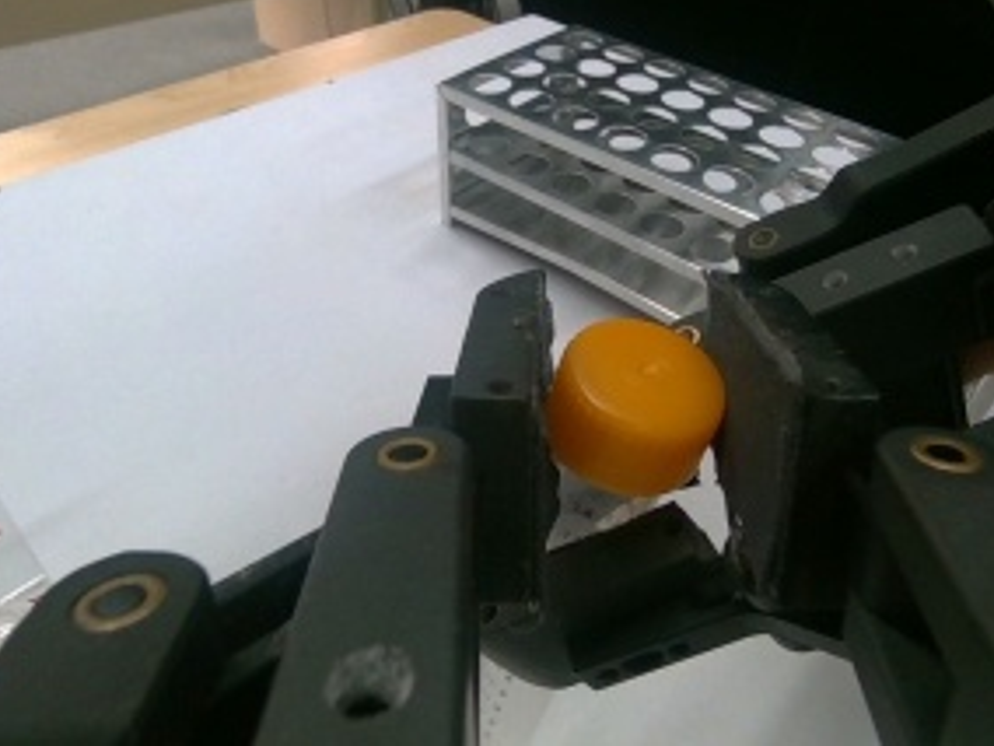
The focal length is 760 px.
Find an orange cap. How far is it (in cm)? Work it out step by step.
Position in the image: (638, 422)
Opposite edges: (556, 377), (712, 439)
Span in pixels = √((712 − 556)² + (439 − 377)²) = 168 px
Physical span ≈ 2.0 cm
Distance = focal length × physical span / span in pixels = 760 × 2.0 / 168 = 9.0 cm
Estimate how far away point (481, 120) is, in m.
0.362
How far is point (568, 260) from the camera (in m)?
0.331
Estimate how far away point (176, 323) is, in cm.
30.6
